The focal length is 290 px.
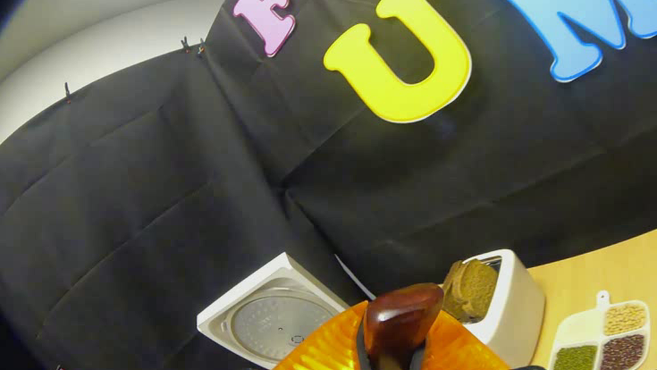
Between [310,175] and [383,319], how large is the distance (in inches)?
33.23

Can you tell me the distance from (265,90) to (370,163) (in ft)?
1.476

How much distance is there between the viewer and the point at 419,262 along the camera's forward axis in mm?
786

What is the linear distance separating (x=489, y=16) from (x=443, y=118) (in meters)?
0.275

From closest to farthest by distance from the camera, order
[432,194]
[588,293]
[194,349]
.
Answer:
[588,293] → [432,194] → [194,349]

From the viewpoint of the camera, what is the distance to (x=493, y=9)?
0.381 metres

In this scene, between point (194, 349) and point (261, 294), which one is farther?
point (194, 349)

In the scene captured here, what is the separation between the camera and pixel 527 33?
0.364 m

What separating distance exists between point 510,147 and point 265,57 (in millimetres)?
764

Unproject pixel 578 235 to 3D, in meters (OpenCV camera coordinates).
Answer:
(0.558, 0.138, 0.460)

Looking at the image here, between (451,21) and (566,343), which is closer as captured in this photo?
(566,343)

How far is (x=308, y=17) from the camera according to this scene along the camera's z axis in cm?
67.4

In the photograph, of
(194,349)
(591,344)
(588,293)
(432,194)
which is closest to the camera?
(591,344)

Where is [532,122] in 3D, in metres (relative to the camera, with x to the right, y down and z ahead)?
(0.390, -0.140, 0.444)

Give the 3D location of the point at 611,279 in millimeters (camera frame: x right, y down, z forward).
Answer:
(492, 204, 296)

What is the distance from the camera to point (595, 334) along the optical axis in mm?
236

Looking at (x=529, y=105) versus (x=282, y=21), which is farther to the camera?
(x=282, y=21)

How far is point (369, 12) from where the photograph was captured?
0.561 meters

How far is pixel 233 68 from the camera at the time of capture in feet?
3.063

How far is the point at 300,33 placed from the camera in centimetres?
71.1

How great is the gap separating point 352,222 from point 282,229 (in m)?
0.240

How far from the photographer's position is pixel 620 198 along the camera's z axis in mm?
356

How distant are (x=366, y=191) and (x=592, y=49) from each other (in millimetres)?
691
